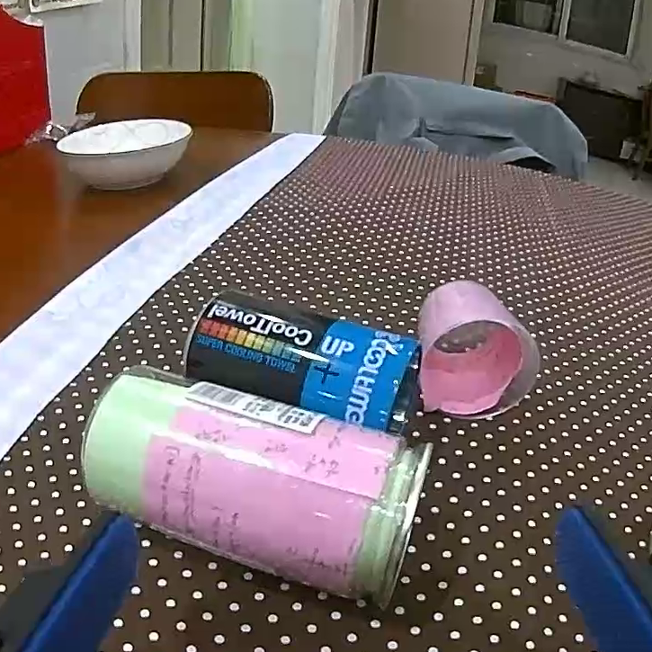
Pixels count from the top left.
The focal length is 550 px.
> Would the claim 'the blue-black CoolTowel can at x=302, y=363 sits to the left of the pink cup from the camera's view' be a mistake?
no
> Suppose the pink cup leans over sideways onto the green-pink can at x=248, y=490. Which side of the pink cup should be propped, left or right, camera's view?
left
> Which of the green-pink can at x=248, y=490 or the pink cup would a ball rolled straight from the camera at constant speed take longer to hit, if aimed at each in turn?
the pink cup
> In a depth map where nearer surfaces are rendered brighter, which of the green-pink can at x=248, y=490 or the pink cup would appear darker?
the pink cup
